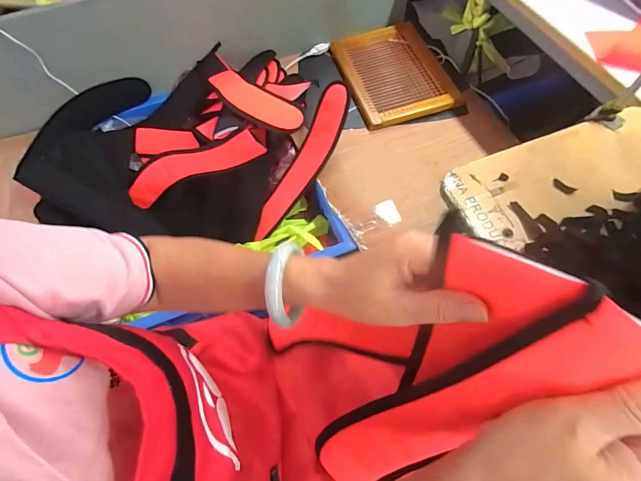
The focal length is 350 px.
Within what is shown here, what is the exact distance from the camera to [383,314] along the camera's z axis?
0.23m

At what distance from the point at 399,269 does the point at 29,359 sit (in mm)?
240

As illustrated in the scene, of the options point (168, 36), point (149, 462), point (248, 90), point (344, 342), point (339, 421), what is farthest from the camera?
point (168, 36)

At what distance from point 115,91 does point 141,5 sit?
21.4 centimetres

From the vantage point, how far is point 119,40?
0.80 m

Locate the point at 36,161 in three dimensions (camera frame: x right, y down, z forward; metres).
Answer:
(-0.632, -0.176, 0.774)

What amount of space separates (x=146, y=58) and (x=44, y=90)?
0.24 metres

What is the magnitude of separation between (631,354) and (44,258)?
0.38 m

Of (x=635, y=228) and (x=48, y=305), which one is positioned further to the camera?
(x=635, y=228)

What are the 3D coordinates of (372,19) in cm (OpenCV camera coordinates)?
(13.9, -58.9, 92.3)

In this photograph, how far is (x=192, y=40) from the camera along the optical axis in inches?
33.11

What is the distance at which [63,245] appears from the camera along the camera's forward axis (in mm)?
290

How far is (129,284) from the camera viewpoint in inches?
11.92

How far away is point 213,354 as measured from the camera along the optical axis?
497 mm

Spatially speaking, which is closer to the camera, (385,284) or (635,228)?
(385,284)

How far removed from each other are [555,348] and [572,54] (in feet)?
1.97

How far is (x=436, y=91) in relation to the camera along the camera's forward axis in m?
0.84

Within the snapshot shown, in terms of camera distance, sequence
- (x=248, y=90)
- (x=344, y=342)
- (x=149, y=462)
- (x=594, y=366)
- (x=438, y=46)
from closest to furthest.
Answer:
(x=594, y=366) < (x=149, y=462) < (x=344, y=342) < (x=248, y=90) < (x=438, y=46)

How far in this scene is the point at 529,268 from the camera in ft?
0.59

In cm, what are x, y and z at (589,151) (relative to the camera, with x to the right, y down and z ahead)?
(36.6, -12.1, 47.3)

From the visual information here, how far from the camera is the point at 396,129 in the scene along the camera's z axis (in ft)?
2.70

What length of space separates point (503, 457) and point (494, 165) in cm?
37.7

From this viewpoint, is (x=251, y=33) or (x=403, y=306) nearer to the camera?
(x=403, y=306)
